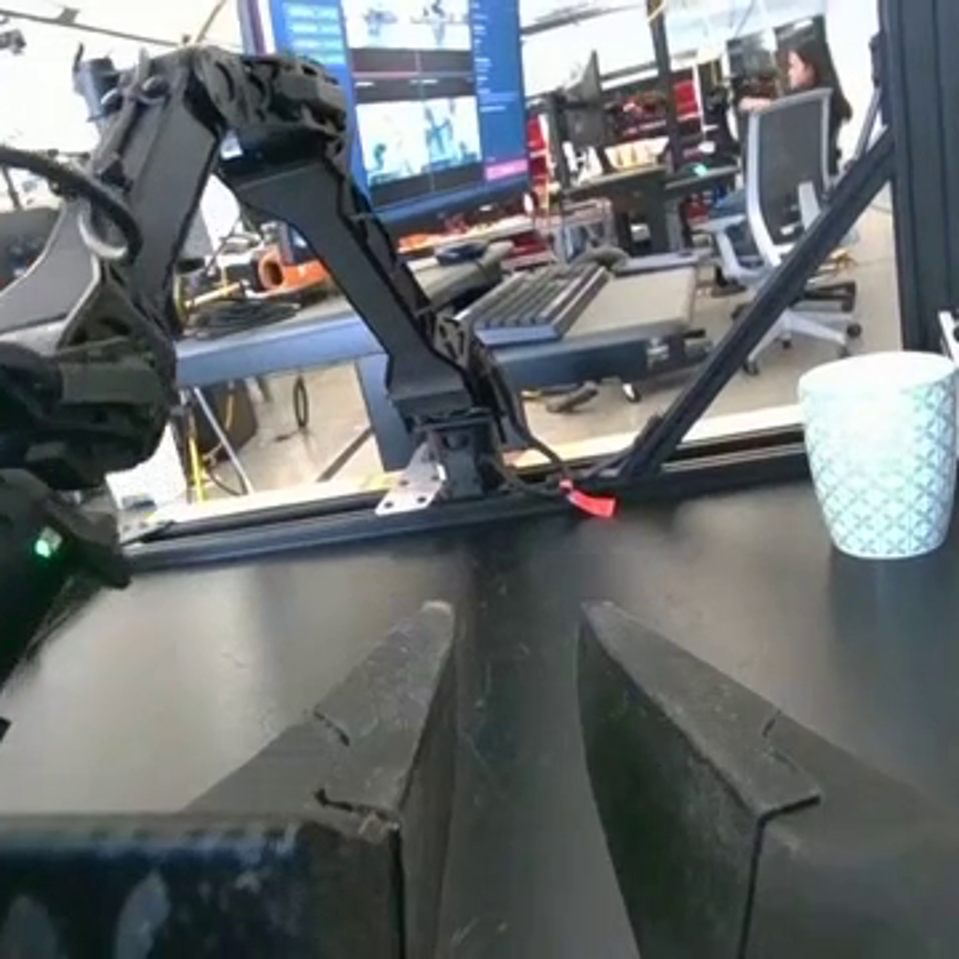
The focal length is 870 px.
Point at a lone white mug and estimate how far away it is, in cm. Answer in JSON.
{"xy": [885, 454], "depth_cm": 47.7}
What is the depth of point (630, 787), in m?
0.081
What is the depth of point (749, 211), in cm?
339.3
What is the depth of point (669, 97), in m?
3.675
